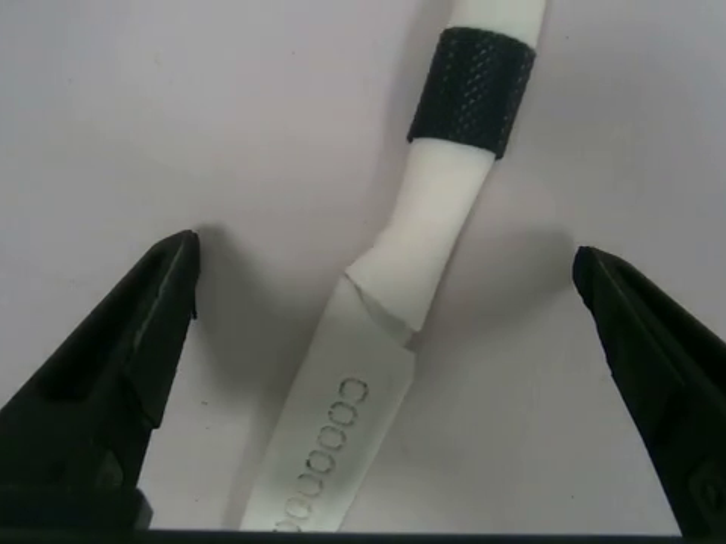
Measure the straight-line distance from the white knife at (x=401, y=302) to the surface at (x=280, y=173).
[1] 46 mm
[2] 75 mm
1
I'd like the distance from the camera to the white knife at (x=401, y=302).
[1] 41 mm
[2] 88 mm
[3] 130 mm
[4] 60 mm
3
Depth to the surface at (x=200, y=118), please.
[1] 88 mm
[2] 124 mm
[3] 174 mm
2
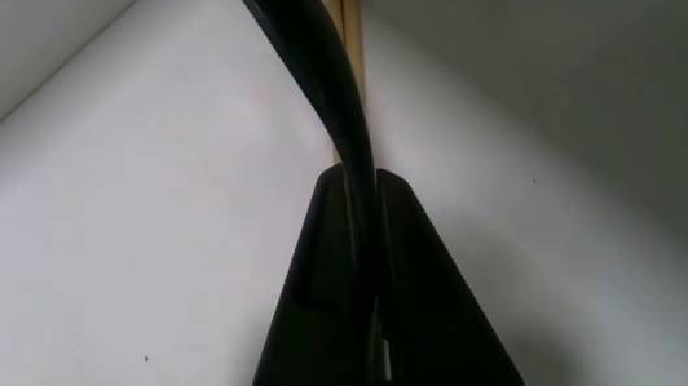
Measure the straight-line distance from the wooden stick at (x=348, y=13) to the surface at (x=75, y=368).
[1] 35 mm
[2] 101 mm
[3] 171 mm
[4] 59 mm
3
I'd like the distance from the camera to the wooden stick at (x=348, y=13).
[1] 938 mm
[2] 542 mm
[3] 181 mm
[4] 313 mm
3
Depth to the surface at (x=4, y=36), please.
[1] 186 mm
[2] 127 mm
2
